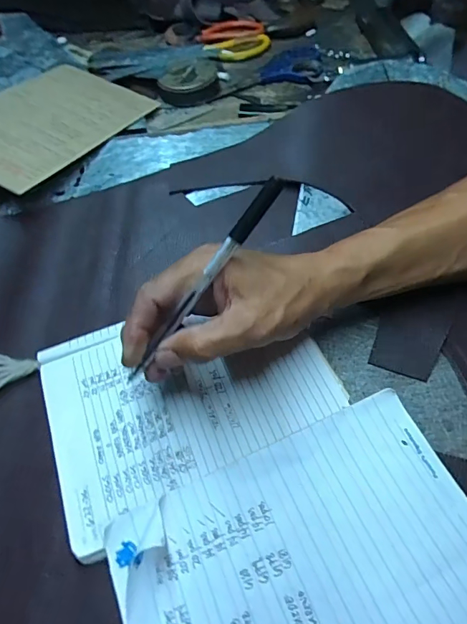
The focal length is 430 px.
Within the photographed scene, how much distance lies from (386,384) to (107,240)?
27.5 centimetres

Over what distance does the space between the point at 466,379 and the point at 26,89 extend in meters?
0.56

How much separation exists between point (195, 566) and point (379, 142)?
43.5 cm

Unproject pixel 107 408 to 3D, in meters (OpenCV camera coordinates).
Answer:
(-0.090, 0.069, 0.304)

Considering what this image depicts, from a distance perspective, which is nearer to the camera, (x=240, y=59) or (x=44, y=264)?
(x=44, y=264)

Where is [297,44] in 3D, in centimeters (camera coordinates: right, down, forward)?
(9.0, -37.7, 60.1)

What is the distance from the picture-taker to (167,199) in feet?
1.41

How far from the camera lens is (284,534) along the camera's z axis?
0.25m

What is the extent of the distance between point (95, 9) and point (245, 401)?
2.295 feet

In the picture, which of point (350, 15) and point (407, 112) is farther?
point (350, 15)

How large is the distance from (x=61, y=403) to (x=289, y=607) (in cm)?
19.5

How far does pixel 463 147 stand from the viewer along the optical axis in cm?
44.5

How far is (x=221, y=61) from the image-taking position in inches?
23.10

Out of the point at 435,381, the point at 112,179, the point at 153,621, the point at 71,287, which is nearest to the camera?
the point at 153,621

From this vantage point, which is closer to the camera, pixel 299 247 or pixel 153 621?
pixel 153 621

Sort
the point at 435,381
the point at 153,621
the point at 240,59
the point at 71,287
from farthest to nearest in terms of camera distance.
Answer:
the point at 240,59, the point at 71,287, the point at 435,381, the point at 153,621

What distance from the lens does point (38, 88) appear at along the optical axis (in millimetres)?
510

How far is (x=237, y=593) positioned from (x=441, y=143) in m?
0.45

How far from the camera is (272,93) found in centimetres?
54.9

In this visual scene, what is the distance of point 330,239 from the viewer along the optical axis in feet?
1.27

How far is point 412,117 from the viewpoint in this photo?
0.46m

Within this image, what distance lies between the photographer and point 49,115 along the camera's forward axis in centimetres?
48.0

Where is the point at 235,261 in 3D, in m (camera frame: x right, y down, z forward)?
(0.001, -0.030, 0.257)
